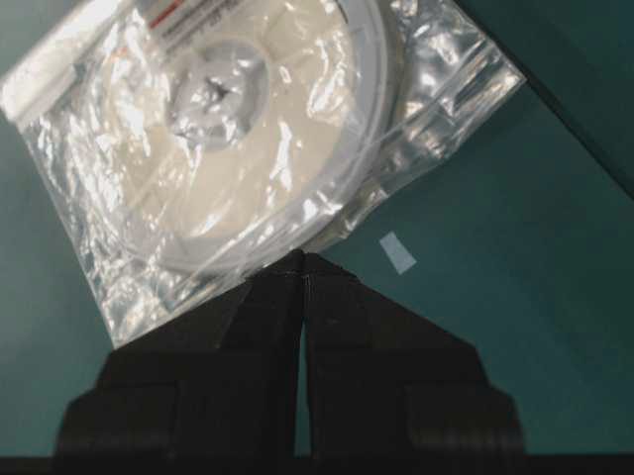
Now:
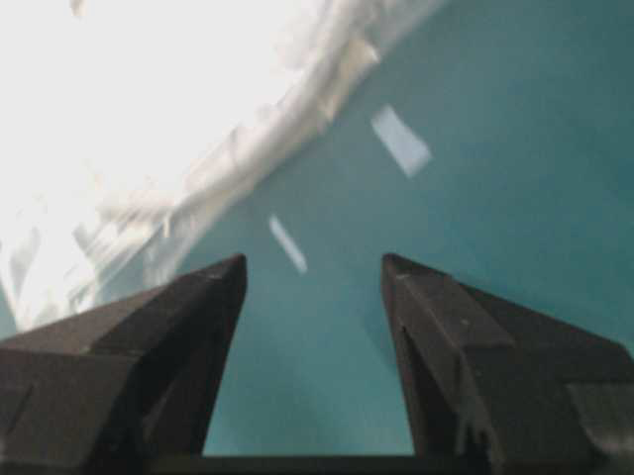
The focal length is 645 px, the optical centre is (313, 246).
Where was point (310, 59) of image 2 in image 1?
[344, 192]
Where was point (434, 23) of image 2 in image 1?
[425, 180]
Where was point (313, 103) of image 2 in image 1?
[342, 220]
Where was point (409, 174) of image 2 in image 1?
[399, 272]
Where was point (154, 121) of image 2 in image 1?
[232, 219]
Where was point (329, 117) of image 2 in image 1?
[352, 230]
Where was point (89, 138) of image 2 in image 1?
[184, 225]
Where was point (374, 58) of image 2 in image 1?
[385, 197]
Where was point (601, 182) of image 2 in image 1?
[520, 291]
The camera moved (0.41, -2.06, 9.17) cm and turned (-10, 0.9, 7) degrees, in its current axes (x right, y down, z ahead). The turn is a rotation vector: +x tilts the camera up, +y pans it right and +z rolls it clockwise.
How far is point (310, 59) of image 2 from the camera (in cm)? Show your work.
Match in image 1: (344, 192)
Lens distortion: small
With the camera's turn undone = (344, 192) rotated by (10, -0.9, -7) degrees = (321, 73)
Parallax in y = 73 − 59 = 14 px
Pixels from centre = 73 − 246 = -173 px
Depth = (focal length × move down − pixels from centre × move ahead) ÷ parallax = (645 × (-2.06) − (-173) × 9.17) ÷ 14 = (-1328.7 − (-1586.41)) ÷ 14 = 257.71 ÷ 14 = 18.4 cm
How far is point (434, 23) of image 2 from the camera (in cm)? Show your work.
Match in image 1: (425, 180)
Lens distortion: small
With the camera's turn undone = (425, 180) rotated by (10, -0.9, -7) degrees = (402, 50)
Parallax in x = 402 − 434 = -32 px
Pixels from centre = 402 − 313 = 89 px
Depth = (focal length × move right − pixels from centre × move ahead) ÷ parallax = (645 × 0.41 − 89 × 9.17) ÷ (-32) = (264.45 − 816.13) ÷ (-32) = -551.68 ÷ (-32) = 17.2 cm
